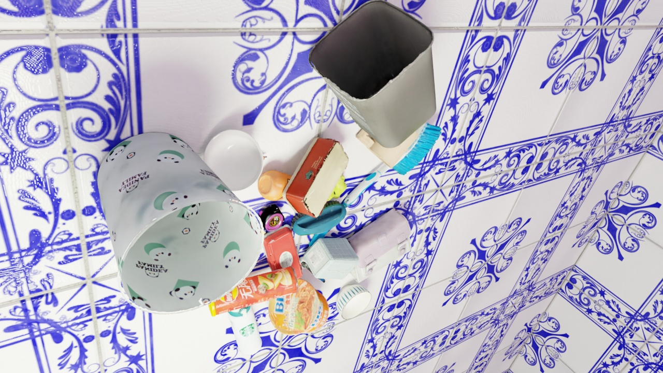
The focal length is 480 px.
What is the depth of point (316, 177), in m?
1.012
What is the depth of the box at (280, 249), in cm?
122.1
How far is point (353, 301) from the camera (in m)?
1.466
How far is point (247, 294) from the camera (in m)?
1.119
